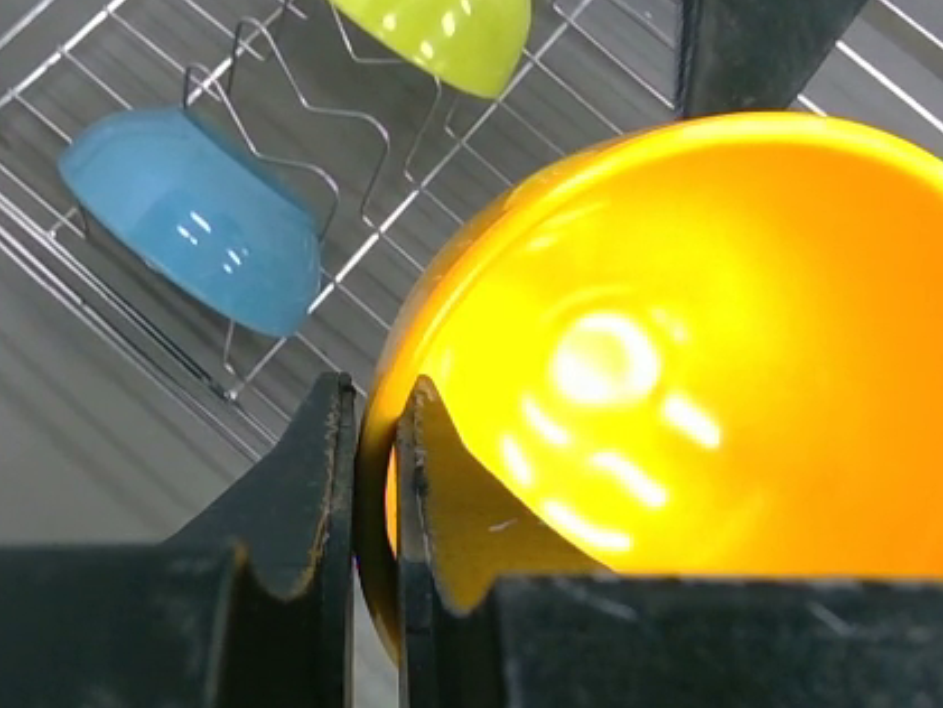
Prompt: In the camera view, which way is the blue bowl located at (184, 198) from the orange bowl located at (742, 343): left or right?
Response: left

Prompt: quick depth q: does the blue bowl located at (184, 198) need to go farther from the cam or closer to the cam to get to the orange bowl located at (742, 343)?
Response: closer

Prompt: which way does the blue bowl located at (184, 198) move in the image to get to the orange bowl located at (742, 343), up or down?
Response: down

